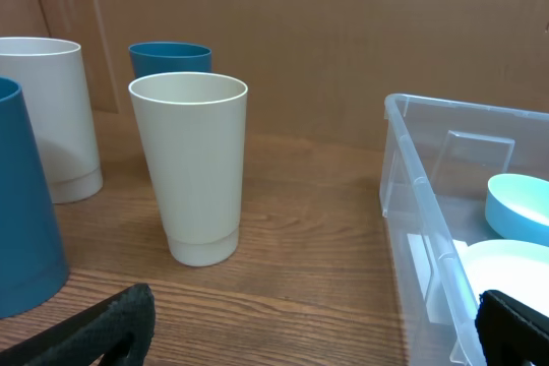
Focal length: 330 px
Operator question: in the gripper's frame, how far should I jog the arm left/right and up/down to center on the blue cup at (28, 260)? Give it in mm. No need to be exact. 220mm left / 90mm down
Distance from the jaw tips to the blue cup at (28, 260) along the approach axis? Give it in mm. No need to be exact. 126mm
